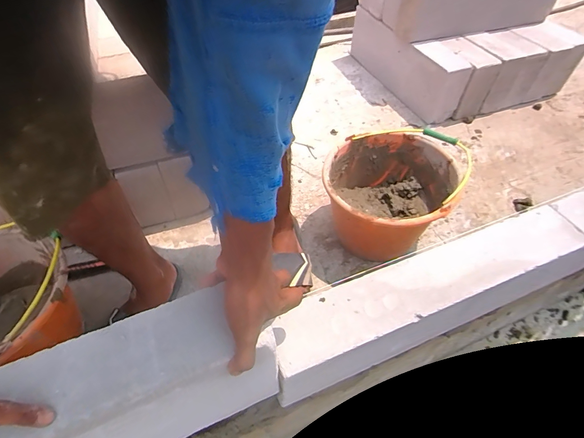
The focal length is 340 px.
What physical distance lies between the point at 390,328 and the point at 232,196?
13.83 inches

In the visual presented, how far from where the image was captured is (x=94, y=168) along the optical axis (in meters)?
0.481

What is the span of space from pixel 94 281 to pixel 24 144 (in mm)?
515

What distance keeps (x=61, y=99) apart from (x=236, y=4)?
0.296 m

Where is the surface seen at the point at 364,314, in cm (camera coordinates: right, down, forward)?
(10.9, 14.6, 53.6)

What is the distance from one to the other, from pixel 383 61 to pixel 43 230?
1.348 metres

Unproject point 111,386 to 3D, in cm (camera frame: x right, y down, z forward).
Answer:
(-19.2, 17.8, 35.2)

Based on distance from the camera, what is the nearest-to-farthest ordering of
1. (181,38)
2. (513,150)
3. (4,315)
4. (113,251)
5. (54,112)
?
1. (181,38)
2. (54,112)
3. (113,251)
4. (4,315)
5. (513,150)

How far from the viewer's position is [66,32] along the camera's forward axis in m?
0.369

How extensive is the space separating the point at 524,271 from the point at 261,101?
1.812 feet

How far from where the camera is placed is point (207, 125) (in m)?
0.266

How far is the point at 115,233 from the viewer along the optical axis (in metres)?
0.561

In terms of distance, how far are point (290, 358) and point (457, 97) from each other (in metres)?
1.092

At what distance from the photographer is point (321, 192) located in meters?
1.039

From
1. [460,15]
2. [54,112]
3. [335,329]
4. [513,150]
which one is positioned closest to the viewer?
[54,112]

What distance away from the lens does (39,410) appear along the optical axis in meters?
0.325

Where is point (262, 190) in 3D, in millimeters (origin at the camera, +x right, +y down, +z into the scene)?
(-26, -24, 293)

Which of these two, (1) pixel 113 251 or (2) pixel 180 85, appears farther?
(1) pixel 113 251

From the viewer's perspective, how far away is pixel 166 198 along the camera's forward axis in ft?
3.018

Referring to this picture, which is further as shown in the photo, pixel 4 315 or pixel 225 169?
pixel 4 315

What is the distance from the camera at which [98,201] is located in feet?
1.674

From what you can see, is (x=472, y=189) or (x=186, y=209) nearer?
(x=186, y=209)

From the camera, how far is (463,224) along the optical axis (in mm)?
957
